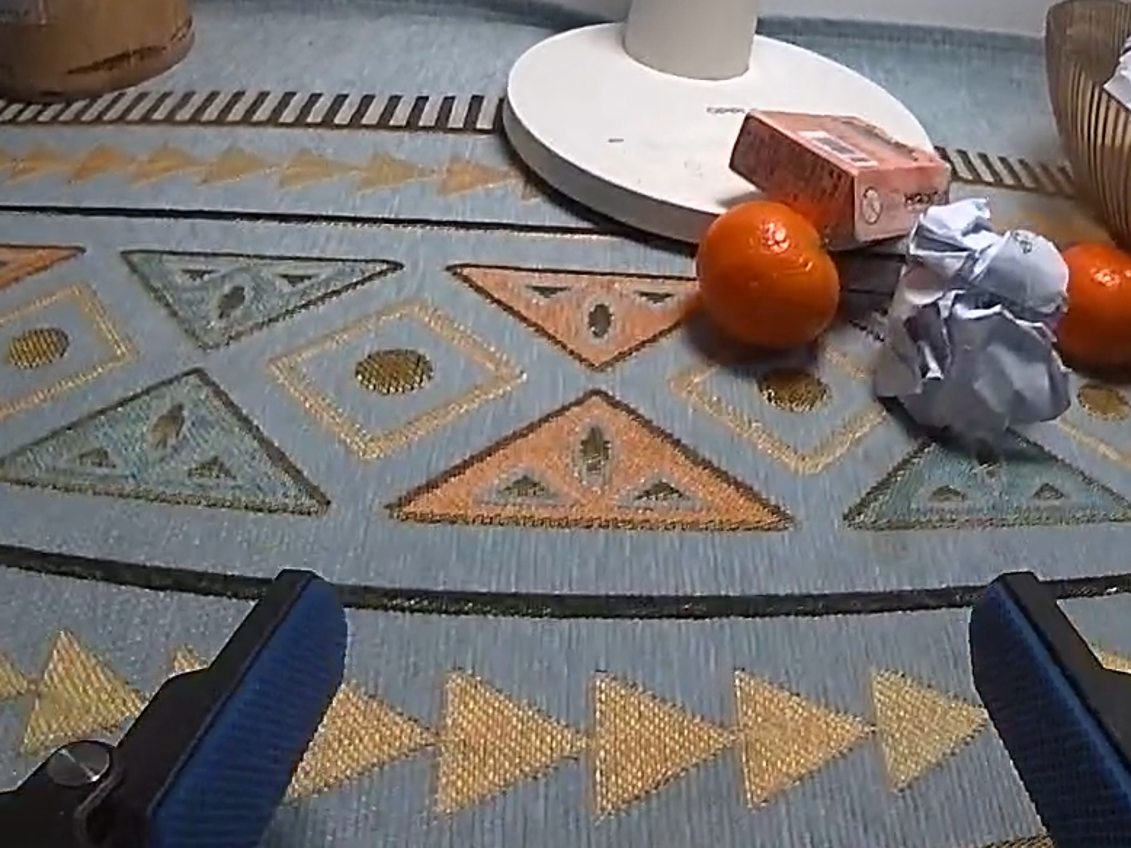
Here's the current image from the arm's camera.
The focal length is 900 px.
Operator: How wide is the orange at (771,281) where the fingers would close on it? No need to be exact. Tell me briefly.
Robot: Maybe 3cm.
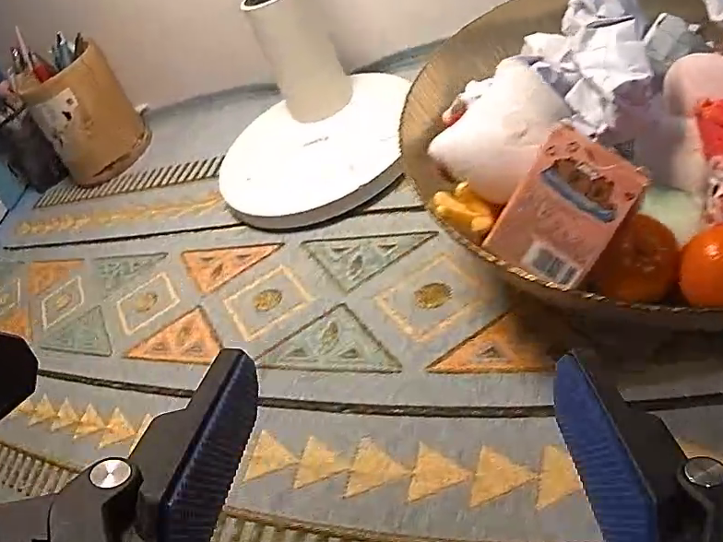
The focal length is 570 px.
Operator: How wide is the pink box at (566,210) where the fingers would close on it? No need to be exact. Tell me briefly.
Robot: Maybe 4cm.
